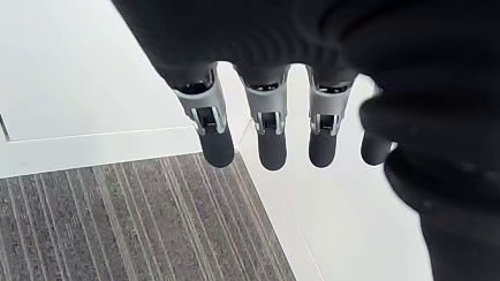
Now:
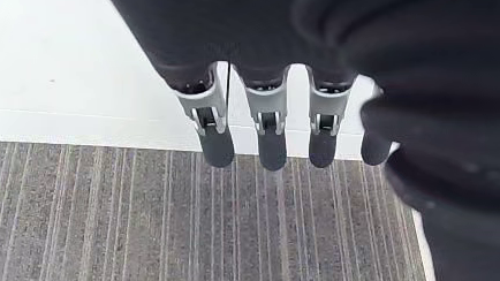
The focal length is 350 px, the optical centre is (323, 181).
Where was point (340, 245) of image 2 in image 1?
[194, 244]
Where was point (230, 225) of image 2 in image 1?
[54, 257]
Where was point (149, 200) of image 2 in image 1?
out of view
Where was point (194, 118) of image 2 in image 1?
on the gripper
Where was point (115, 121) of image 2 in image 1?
out of view
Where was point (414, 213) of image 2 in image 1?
[264, 194]
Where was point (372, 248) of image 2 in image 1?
[229, 237]
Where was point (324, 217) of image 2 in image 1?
[170, 220]
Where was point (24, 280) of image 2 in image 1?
out of view
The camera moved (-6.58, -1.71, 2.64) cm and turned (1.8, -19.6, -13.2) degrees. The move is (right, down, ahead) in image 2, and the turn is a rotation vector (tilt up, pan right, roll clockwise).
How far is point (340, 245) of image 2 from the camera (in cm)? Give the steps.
Match in image 1: (194, 244)
Lens distortion: small
Corrected for the turn = (194, 244) rotated by (-1.8, 19.6, 13.2) degrees = (307, 235)
Parallax in x = 307 − 340 = -33 px
Pixels from centre = 307 − 323 = -16 px
Depth = (focal length × move right − pixels from centre × move ahead) ÷ parallax = (350 × (-6.58) − (-16) × 2.64) ÷ (-33) = (-2303 − (-42.24)) ÷ (-33) = -2260.76 ÷ (-33) = 68.5 cm
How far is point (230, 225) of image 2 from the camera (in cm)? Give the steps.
Match in image 1: (54, 257)
Lens distortion: small
Corrected for the turn = (54, 257) rotated by (-1.8, 19.6, 13.2) degrees = (199, 214)
Parallax in x = 199 − 230 = -31 px
Pixels from centre = 199 − 323 = -124 px
Depth = (focal length × move right − pixels from centre × move ahead) ÷ parallax = (350 × (-6.58) − (-124) × 2.64) ÷ (-31) = (-2303 − (-327.36)) ÷ (-31) = -1975.64 ÷ (-31) = 63.7 cm
